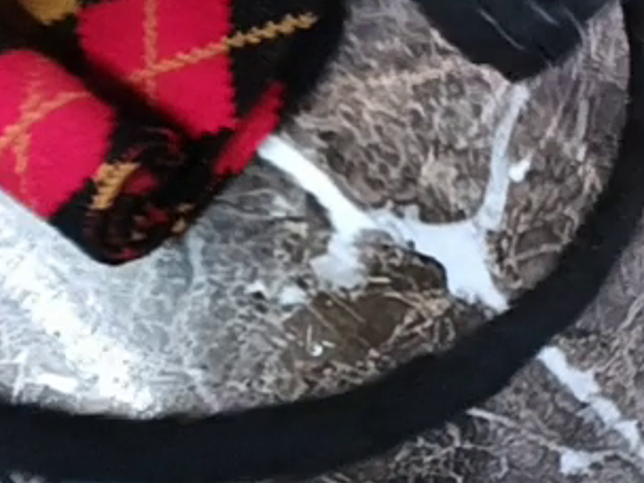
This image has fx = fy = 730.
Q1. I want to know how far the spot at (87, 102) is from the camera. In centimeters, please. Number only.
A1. 12.0

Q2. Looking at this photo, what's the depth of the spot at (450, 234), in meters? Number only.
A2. 0.158

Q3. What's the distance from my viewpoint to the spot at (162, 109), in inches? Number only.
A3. 5.4

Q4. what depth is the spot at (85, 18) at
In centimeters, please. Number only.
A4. 13.4

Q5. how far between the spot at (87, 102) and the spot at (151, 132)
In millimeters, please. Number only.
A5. 12

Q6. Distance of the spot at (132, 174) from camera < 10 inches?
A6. yes

